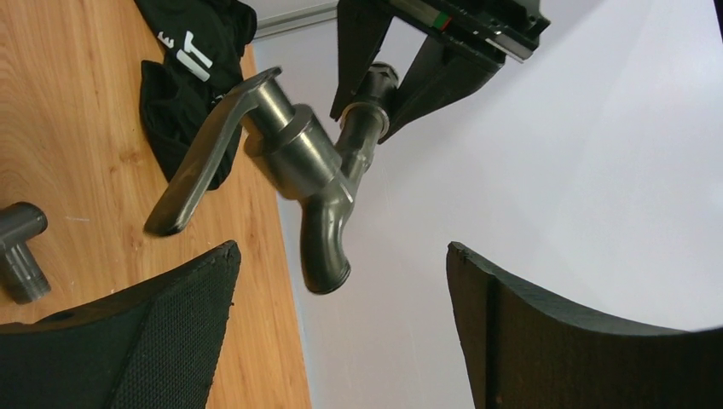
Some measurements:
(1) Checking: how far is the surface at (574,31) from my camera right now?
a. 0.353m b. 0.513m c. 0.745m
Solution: c. 0.745m
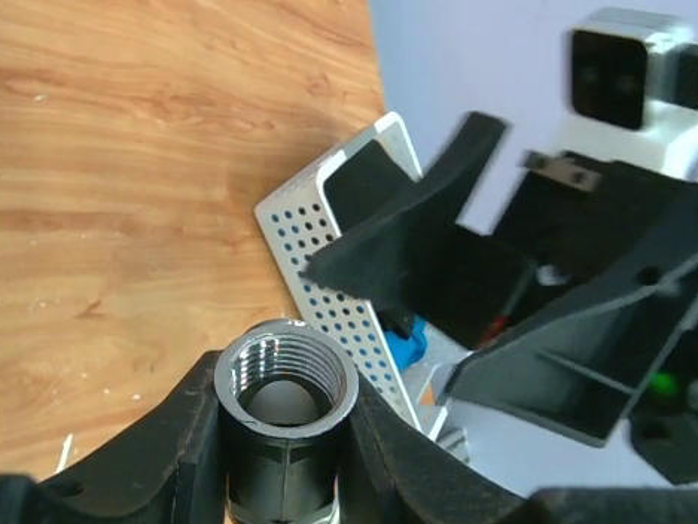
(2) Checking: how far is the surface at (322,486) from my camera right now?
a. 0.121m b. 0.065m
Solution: a. 0.121m
